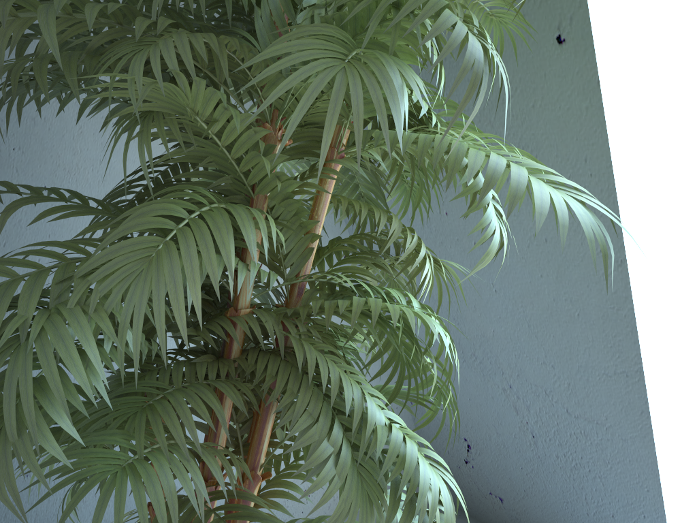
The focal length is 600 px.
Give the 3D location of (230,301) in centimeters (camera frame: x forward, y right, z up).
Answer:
(90, -18, -6)

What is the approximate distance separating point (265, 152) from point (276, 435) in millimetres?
404

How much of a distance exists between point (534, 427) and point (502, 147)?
1.37m

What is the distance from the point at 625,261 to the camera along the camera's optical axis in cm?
151

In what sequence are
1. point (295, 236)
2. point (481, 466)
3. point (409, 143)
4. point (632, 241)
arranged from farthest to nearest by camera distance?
point (481, 466), point (632, 241), point (295, 236), point (409, 143)

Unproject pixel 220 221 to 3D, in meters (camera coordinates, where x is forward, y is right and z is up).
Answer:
(0.66, -0.14, 0.04)

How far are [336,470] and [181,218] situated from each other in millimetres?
479

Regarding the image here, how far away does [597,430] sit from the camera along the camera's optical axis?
1873 mm

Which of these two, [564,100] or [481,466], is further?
[481,466]

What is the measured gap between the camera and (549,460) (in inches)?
83.7

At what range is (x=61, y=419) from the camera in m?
0.55

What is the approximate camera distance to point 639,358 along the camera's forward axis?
1.62 m

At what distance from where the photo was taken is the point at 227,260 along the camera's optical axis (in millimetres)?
635

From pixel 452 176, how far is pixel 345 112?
0.27 meters

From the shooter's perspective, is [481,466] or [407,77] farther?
[481,466]

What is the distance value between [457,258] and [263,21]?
50.7 inches

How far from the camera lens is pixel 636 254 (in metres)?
1.53

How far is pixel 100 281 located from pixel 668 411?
5.60 feet

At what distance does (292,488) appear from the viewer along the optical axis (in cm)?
96

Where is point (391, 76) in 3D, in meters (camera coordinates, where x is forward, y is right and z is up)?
(0.54, 0.04, 0.17)

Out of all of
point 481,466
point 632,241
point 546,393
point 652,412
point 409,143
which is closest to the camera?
point 409,143

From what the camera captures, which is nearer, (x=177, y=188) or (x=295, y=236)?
(x=177, y=188)

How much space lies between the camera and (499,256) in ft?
5.99
